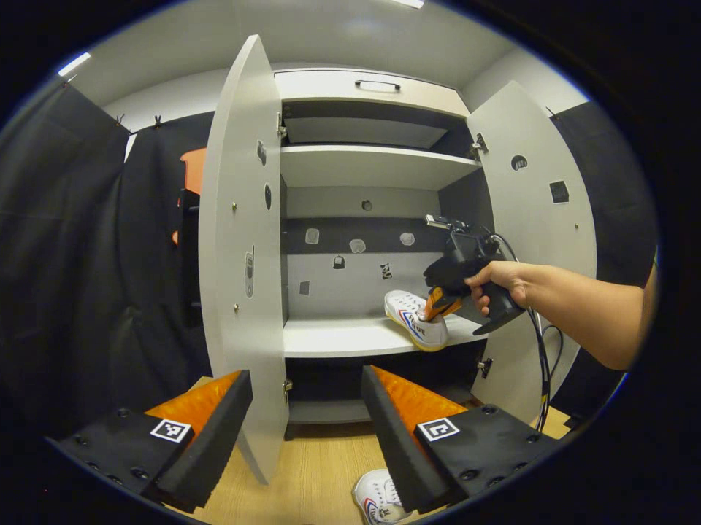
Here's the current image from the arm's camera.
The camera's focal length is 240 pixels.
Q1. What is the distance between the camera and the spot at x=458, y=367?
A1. Estimated at 0.529 metres.

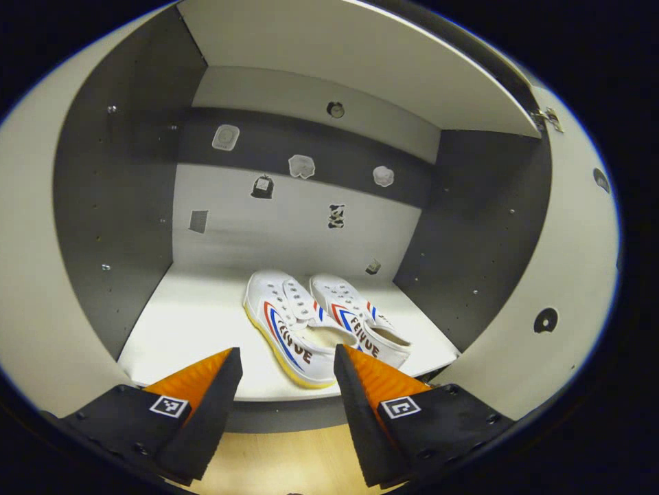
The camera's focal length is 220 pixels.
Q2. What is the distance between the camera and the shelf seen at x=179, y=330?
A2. Estimated at 0.200 metres.

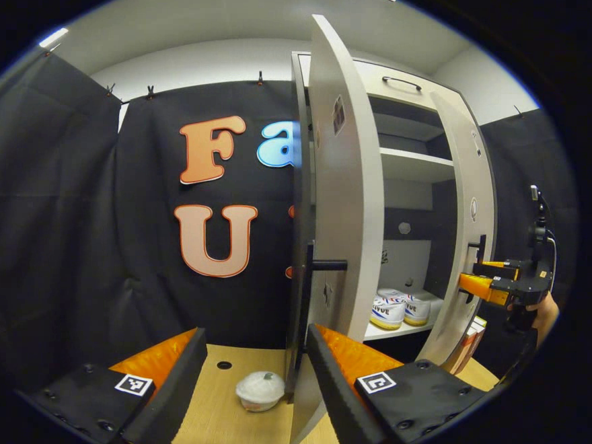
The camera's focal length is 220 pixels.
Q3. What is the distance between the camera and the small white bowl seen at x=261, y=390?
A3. Estimated at 0.392 metres.

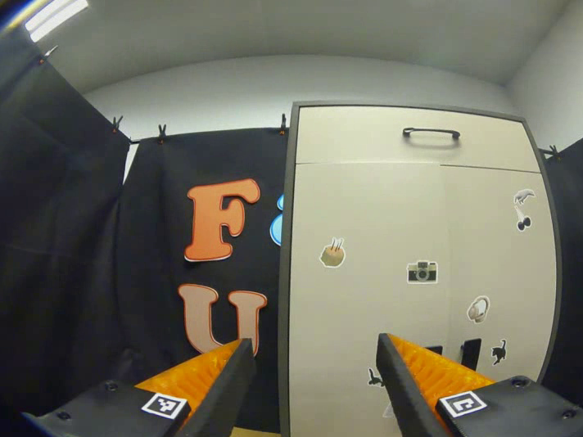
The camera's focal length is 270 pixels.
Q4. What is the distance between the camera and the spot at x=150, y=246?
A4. Estimated at 0.846 metres.

